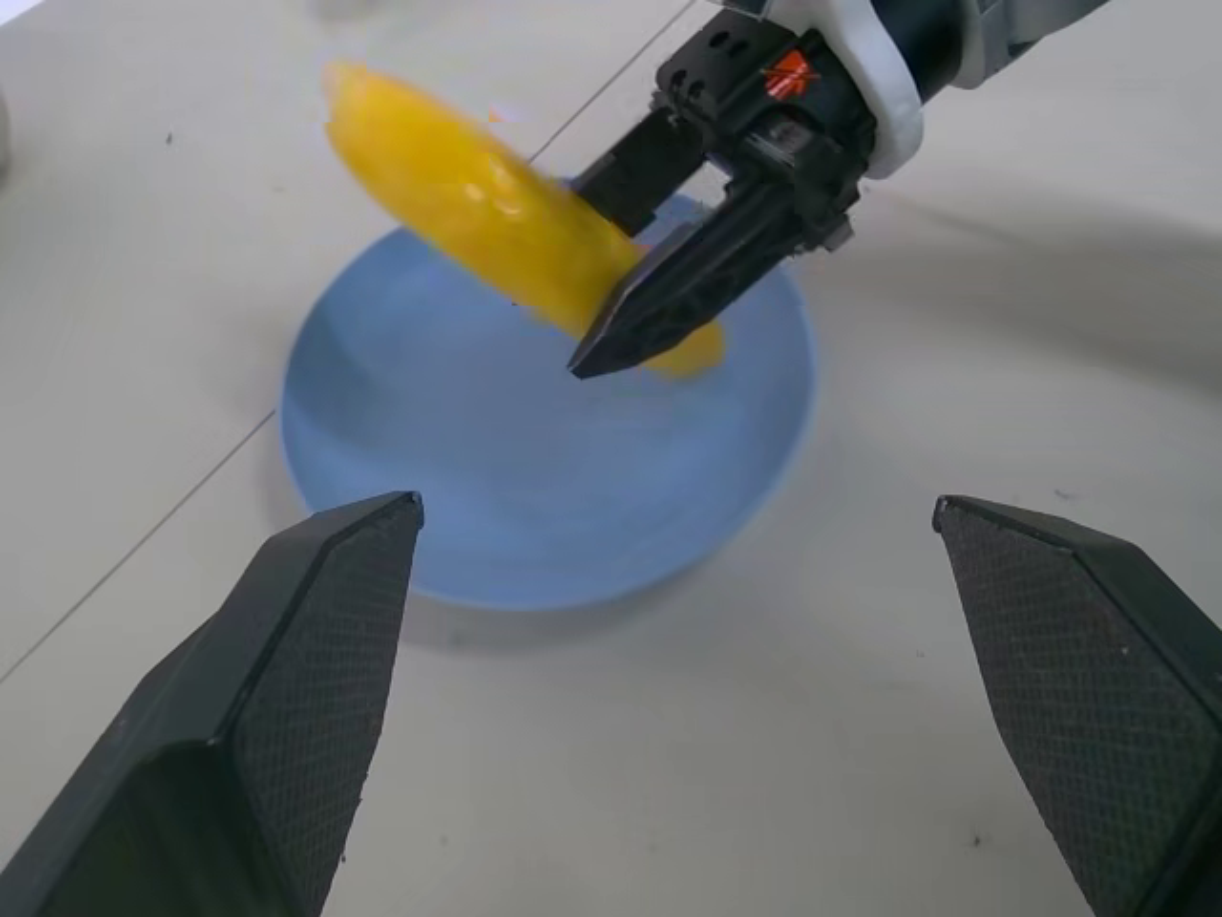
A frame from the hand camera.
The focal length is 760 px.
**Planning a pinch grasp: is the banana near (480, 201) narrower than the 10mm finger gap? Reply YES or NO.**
NO.

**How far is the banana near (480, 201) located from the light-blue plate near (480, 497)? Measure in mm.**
Around 102mm.

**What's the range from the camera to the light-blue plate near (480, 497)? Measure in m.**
Around 0.256m.

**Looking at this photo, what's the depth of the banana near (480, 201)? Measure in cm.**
Around 19.1cm.

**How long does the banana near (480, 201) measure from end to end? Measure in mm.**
Around 89mm.

